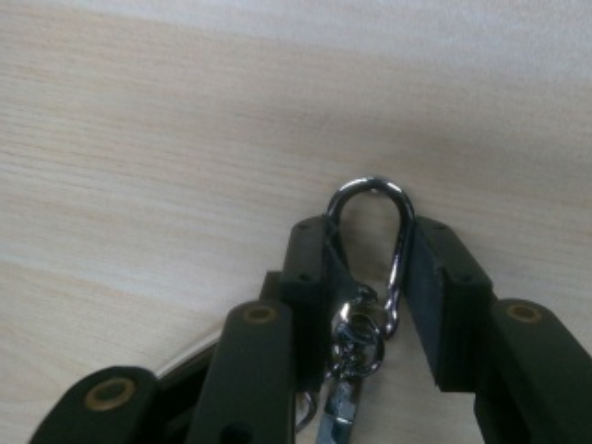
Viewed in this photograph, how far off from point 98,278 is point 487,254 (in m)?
0.127

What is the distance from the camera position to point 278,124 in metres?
0.112

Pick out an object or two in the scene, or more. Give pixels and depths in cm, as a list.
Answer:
- carabiner (369,241): 10.1 cm

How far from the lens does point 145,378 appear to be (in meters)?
0.061

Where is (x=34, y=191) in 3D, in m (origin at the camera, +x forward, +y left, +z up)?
(0.141, 0.086, 0.010)

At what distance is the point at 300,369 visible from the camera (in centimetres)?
7.6

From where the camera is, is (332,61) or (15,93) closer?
(332,61)

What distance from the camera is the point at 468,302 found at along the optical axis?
69mm

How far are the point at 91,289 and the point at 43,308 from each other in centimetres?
2.4

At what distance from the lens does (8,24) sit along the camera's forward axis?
0.409 feet

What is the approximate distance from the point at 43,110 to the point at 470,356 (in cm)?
13.8

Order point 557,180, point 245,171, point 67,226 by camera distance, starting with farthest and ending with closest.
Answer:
point 67,226, point 245,171, point 557,180

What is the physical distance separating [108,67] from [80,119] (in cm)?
1.9

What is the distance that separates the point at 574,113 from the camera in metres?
0.092

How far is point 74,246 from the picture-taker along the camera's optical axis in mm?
143

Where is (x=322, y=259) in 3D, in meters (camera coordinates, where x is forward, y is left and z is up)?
(0.080, -0.006, -0.008)

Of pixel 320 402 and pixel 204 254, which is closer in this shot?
pixel 320 402

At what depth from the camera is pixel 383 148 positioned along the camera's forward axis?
0.349ft
